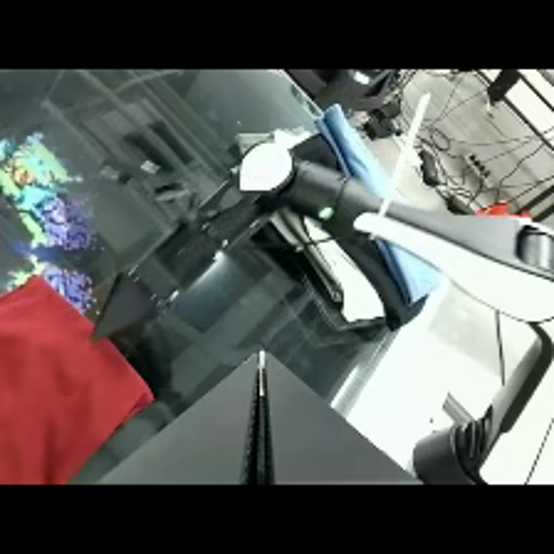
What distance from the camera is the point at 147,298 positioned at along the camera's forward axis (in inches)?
25.60

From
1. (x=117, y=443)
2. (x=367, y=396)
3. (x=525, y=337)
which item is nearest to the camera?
(x=117, y=443)

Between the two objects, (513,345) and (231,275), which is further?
(513,345)

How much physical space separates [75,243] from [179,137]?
0.299m

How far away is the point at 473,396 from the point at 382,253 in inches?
11.56

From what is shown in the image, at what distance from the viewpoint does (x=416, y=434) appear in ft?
2.810

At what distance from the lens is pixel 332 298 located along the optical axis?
37.21 inches

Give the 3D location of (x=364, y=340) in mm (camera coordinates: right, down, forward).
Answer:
(169, 85, 944)

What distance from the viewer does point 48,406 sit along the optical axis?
596mm

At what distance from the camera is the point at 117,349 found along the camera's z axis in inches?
26.39

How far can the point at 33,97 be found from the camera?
0.818 meters

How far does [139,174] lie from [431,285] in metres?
0.502

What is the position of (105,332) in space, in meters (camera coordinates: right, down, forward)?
(-0.165, 0.050, 0.642)

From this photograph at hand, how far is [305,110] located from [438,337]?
0.524 meters

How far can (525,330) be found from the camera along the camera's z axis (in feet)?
4.095

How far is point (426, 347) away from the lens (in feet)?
3.321

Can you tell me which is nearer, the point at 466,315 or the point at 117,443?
the point at 117,443

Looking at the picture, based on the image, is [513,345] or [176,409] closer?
[176,409]

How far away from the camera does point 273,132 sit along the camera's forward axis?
1.045 meters

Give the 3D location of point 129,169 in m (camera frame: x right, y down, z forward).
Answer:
(-0.183, -0.168, 0.848)

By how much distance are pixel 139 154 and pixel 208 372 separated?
34.8cm

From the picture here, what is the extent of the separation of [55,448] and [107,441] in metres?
0.059

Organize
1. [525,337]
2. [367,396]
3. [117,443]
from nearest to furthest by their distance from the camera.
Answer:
[117,443] < [367,396] < [525,337]
